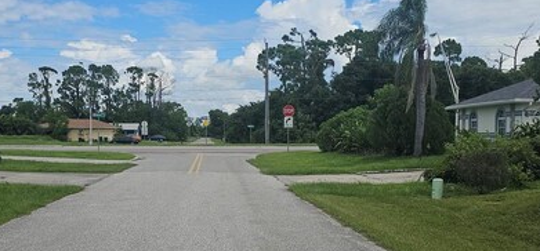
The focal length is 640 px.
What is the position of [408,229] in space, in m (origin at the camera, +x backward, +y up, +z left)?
(-11.10, -1.80, -2.37)

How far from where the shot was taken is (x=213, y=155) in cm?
4158

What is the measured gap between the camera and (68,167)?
26.5 meters

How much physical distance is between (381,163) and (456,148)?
7.52 metres

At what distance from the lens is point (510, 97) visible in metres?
36.6

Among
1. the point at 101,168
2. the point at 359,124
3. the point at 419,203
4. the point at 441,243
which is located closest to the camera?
the point at 441,243

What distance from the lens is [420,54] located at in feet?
94.6

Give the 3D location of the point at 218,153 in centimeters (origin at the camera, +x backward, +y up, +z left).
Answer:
(-4379, -195, 352)

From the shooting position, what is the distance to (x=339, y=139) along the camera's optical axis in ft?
127

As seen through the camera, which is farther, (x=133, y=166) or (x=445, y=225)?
(x=133, y=166)

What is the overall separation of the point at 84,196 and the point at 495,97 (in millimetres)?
29687

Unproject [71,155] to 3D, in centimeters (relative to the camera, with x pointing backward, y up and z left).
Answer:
(-3869, -182, 1225)

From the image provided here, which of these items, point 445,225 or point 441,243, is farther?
point 445,225

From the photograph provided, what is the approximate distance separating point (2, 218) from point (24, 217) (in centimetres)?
56

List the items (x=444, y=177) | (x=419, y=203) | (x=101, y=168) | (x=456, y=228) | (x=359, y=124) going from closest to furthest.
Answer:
1. (x=456, y=228)
2. (x=419, y=203)
3. (x=444, y=177)
4. (x=101, y=168)
5. (x=359, y=124)

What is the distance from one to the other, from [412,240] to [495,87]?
208ft

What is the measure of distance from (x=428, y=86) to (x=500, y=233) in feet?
66.3

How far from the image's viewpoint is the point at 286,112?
38183mm

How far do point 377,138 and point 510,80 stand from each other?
43.7m

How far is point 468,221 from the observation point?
1282 centimetres

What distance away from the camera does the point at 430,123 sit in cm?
2978

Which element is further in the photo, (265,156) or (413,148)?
(265,156)

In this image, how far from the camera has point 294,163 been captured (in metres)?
31.3
